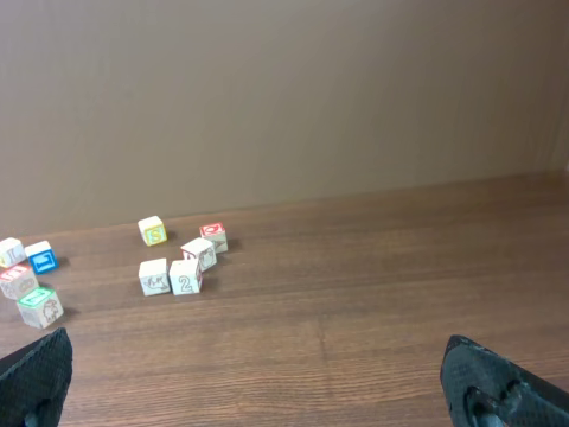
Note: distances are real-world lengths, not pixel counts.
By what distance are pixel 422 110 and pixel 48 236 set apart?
0.636 meters

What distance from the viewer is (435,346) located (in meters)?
0.344

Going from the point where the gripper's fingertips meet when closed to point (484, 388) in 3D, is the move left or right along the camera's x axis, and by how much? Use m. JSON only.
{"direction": "right", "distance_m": 0.048}

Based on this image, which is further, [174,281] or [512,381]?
[174,281]

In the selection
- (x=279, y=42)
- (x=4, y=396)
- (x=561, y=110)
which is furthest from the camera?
(x=561, y=110)

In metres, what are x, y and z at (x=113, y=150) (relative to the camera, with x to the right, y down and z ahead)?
(-0.266, -0.098, 0.577)

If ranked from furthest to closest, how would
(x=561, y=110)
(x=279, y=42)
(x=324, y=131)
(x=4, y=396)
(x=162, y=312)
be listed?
1. (x=561, y=110)
2. (x=324, y=131)
3. (x=279, y=42)
4. (x=162, y=312)
5. (x=4, y=396)

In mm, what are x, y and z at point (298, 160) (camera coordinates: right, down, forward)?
(21, -85, 625)

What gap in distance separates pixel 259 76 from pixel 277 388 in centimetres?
42.6

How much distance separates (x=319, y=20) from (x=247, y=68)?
0.394 ft

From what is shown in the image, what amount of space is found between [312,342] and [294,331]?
0.022 metres

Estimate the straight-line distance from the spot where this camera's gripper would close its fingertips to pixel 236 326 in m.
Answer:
0.302

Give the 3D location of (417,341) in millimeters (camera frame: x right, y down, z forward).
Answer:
(118, 114, 352)

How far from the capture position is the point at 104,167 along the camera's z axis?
23.09 inches

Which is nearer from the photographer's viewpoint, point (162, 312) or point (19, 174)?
point (162, 312)

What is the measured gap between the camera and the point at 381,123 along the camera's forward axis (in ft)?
2.031

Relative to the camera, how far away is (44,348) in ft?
0.262

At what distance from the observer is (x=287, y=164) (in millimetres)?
625

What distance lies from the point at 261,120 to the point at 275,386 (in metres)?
0.396

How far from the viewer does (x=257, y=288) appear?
437 millimetres

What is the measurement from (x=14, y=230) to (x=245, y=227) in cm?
39.4

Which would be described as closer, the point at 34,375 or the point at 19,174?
the point at 34,375

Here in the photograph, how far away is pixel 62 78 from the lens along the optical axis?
0.524 m

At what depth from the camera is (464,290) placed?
413 millimetres

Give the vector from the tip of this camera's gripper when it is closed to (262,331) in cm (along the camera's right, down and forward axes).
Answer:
(-1.5, 8.0, 28.0)

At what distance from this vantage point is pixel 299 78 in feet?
1.877

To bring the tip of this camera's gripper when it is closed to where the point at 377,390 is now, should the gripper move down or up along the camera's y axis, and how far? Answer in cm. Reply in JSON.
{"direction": "down", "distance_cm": 10.4}
